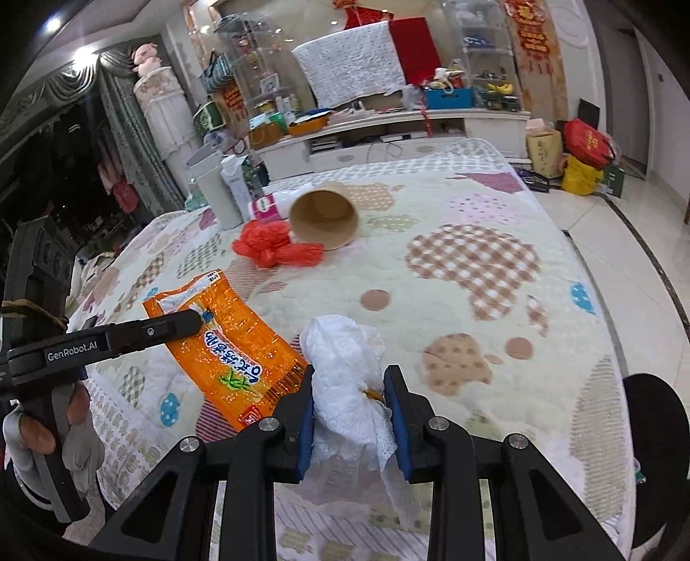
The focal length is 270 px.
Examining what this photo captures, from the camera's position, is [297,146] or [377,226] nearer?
[377,226]

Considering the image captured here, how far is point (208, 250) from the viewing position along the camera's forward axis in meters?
0.417

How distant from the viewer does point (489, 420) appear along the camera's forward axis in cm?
13.2

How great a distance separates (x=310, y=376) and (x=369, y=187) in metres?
0.373

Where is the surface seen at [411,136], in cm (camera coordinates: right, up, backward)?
(41.9, 110.0, -143.3)

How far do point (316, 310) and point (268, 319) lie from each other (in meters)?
0.049

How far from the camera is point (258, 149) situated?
164.8 centimetres

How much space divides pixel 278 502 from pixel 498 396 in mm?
153

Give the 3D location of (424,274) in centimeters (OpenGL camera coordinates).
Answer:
(7.0, 2.9, -23.3)

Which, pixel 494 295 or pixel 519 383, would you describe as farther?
pixel 494 295

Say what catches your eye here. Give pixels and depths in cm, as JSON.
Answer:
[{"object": "crumpled white tissue", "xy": [345, 367], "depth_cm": 10.7}]

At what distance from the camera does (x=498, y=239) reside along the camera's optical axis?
0.773ft

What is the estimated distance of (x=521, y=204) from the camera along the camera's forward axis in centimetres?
27.5

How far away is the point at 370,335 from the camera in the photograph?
0.393ft

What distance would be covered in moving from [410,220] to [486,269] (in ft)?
0.396

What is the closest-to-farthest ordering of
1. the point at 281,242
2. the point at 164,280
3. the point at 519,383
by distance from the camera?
the point at 519,383, the point at 281,242, the point at 164,280

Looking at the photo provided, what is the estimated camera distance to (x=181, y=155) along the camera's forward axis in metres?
1.781

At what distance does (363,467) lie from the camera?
0.086 metres
